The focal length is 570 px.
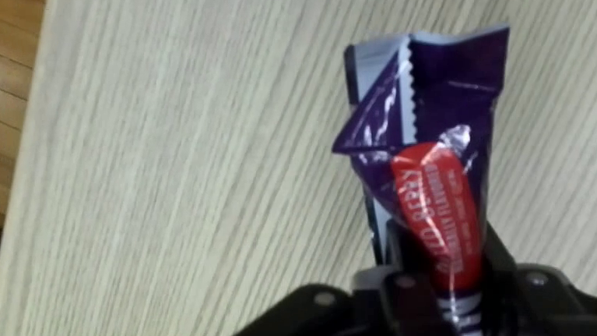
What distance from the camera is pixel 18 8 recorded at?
1063 mm

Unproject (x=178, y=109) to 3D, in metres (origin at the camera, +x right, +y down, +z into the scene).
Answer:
(-0.051, -0.025, 0.249)

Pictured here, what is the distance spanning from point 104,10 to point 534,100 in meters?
0.178

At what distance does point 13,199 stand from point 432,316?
0.752 feet

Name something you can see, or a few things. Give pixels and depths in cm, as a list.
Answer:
- purple-wrapped berry snack bar [436,194]: 13.3 cm

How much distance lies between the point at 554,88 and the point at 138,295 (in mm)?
206

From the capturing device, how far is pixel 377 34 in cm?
23.0

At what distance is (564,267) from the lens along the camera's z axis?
0.236m

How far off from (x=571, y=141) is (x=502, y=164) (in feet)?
0.093

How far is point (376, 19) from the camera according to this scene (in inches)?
8.94

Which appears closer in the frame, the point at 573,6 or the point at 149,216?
the point at 573,6

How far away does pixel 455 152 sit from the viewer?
0.134 meters

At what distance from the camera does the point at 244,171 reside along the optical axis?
0.820 feet

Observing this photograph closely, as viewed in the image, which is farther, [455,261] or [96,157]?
[96,157]

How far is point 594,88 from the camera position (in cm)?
21.8

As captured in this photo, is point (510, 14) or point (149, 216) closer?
point (510, 14)

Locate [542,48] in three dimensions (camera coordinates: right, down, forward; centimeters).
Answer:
(9.5, -4.6, 21.9)

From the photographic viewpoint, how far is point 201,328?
273 mm
